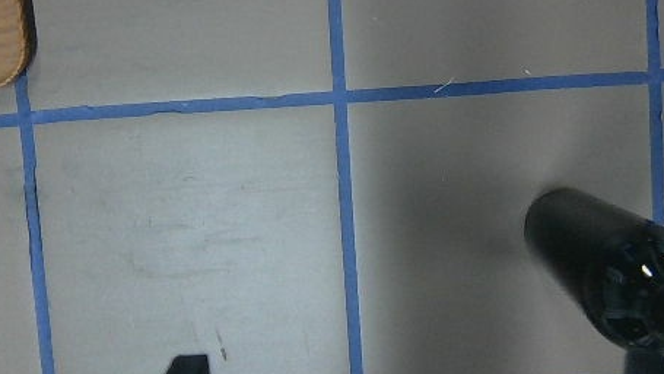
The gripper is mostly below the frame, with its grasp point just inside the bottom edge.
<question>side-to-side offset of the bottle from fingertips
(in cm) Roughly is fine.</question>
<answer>right by 13</answer>
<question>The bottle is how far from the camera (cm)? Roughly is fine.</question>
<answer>35</answer>
